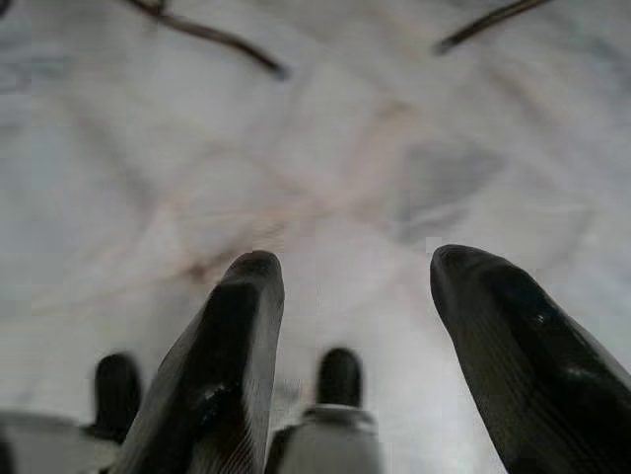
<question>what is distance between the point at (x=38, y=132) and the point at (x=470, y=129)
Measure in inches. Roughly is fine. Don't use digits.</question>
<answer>thirty-four inches</answer>
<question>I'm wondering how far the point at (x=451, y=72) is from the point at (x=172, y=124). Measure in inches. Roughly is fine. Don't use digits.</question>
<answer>twenty-three inches</answer>
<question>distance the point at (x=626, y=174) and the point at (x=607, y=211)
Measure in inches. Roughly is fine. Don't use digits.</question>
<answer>four inches</answer>
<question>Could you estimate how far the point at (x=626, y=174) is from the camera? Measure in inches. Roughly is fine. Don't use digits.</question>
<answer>thirty-one inches</answer>
